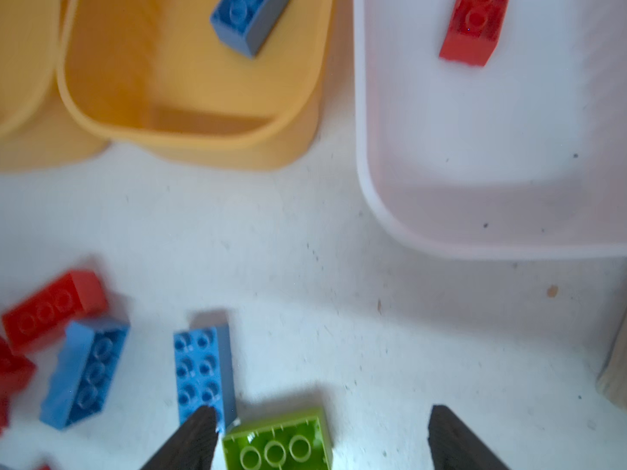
Pick the one farther from the gripper's fingertips: the white tub seen at column 568, row 151 or the blue lego seen at column 201, row 346? -> The white tub.
Is the lime green brick seen at column 275, row 450 positioned on the right of my jaws? -> No.
Can you tell me if the lime green brick seen at column 275, row 450 is right or left of the blue brick seen at column 95, row 337 in this shot? -> Right.
What vertical direction in the picture is the lime green brick seen at column 275, row 450 from the white tub seen at column 568, row 151, up or down? -> Down.
With a forward move of 0.039 m, do the fingertips end up beyond where they'd be level with the blue brick seen at column 95, row 337? -> No.
With the white tub seen at column 568, row 151 as the fixed target, is the blue brick seen at column 95, row 337 moved down or up in the image? -> Up.
